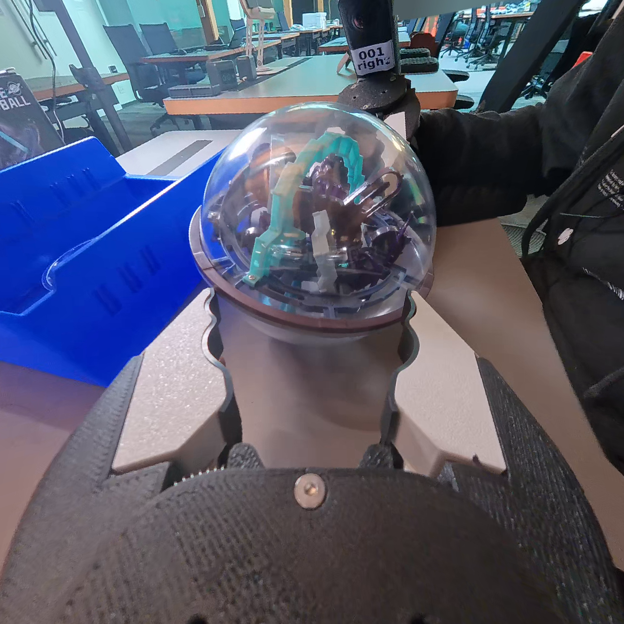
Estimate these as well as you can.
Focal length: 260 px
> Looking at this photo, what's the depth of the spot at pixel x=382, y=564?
About 1.6 in from the camera.
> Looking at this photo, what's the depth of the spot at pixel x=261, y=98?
About 25.9 in from the camera.
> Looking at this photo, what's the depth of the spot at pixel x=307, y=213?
About 5.1 in from the camera.
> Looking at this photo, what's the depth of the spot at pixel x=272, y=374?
About 8.2 in from the camera.
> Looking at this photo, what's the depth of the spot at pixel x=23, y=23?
About 128.0 in from the camera.
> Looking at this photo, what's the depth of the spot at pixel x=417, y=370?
About 3.2 in from the camera.
